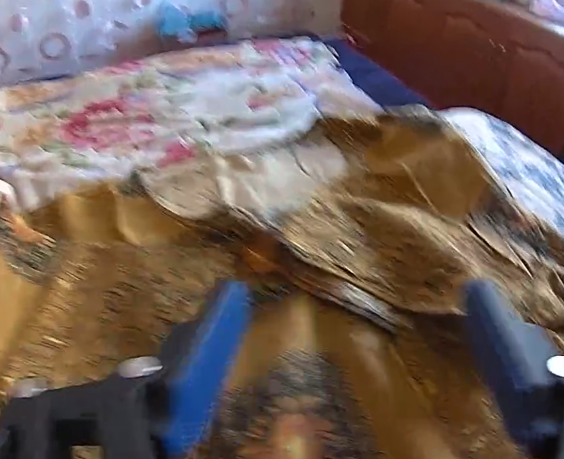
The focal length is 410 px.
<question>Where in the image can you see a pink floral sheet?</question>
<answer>(150, 116)</answer>
